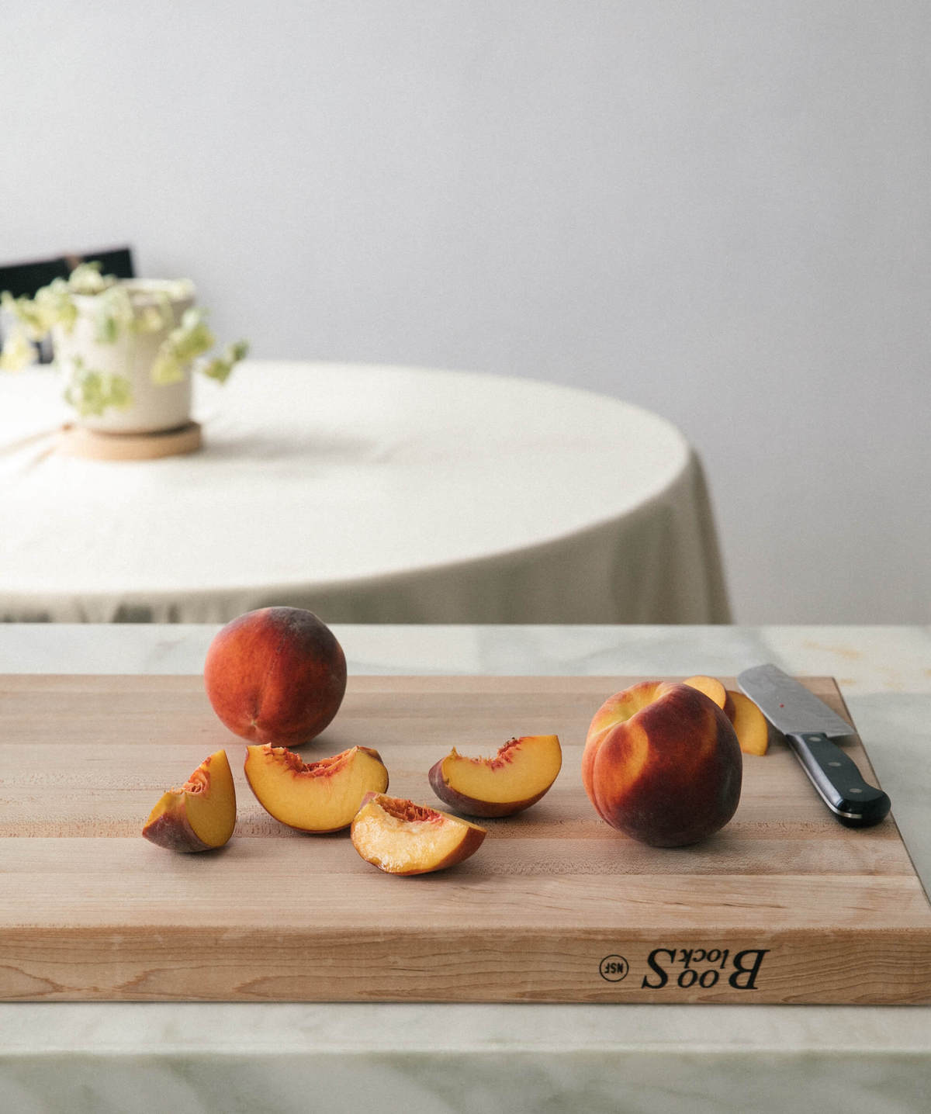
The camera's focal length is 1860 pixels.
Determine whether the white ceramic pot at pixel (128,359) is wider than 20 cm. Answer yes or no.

No

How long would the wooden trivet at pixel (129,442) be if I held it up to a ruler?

14.2 cm

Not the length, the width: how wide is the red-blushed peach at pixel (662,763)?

7.7 cm

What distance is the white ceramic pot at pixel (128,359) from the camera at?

179.8 cm

